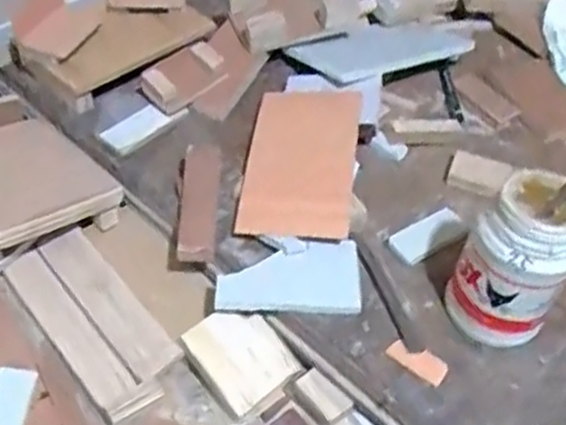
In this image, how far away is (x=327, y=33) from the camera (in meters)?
0.758

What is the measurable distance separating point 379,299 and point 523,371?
12.5 centimetres

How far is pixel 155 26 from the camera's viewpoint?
2.453 feet

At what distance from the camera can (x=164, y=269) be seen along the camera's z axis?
2.052 feet

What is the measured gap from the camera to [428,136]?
71.9cm

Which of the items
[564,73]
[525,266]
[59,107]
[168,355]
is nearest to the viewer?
[525,266]

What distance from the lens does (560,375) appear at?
547mm

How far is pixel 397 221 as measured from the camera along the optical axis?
648 millimetres

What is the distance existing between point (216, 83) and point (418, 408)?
1.232ft

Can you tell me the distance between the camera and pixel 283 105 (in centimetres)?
68.9

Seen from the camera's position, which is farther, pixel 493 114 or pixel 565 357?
pixel 493 114

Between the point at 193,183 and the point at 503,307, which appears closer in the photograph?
the point at 503,307

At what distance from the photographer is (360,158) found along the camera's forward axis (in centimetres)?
67.9

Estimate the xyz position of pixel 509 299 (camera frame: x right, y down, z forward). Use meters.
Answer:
(0.167, 0.064, 0.512)

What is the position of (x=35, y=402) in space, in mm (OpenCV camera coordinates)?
(-190, 146, 536)

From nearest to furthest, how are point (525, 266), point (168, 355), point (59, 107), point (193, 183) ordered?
point (525, 266) → point (168, 355) → point (193, 183) → point (59, 107)

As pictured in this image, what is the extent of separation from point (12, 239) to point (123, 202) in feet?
0.342

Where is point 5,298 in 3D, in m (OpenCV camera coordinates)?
(-0.238, 0.074, 0.598)

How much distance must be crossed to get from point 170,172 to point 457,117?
1.005 ft

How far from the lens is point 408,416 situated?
1.711ft

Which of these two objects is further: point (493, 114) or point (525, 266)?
point (493, 114)

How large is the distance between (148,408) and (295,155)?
257 millimetres

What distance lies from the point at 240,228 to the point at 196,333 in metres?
0.101
